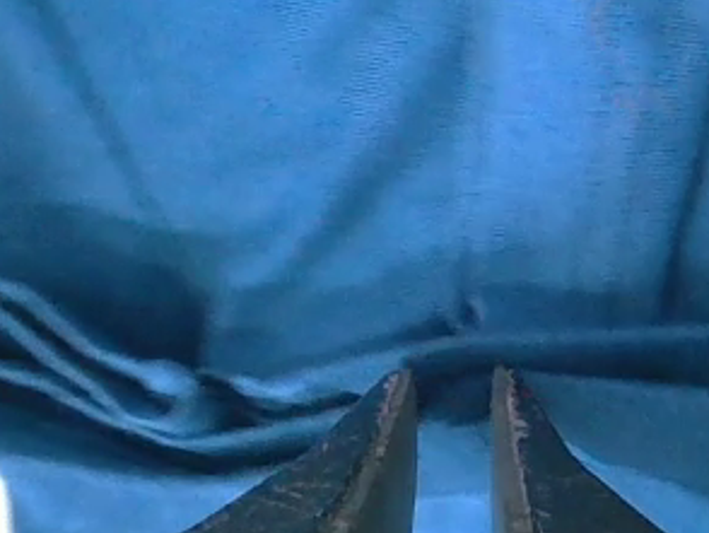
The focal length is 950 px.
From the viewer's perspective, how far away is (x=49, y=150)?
0.676 feet

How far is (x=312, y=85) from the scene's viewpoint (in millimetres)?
164

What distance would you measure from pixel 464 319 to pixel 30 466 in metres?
0.124

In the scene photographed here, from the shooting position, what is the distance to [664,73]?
0.129 m

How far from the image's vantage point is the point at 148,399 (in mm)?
209

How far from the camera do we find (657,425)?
149mm

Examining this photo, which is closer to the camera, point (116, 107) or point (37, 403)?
point (116, 107)

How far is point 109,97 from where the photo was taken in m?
0.192

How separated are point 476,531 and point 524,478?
9.0 cm

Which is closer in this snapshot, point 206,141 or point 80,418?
point 206,141

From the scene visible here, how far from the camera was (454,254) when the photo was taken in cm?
16.0

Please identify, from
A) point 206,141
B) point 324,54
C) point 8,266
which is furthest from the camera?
point 8,266

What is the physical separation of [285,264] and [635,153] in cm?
7.3

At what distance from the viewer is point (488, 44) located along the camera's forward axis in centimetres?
14.0

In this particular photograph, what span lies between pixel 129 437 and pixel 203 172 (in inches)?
2.70

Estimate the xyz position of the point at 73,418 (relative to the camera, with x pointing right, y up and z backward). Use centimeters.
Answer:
(-6.3, -3.5, -22.5)

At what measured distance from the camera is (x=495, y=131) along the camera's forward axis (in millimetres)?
145

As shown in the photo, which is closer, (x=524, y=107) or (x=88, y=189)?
(x=524, y=107)

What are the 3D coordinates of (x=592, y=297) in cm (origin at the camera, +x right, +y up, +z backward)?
(3.8, -0.5, -14.8)

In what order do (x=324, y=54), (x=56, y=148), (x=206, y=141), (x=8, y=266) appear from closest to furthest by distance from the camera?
1. (x=324, y=54)
2. (x=206, y=141)
3. (x=56, y=148)
4. (x=8, y=266)

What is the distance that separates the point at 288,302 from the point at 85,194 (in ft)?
0.173

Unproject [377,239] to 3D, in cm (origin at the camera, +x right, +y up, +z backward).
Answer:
(0.4, 0.5, -16.9)

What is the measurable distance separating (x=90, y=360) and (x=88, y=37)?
68 mm
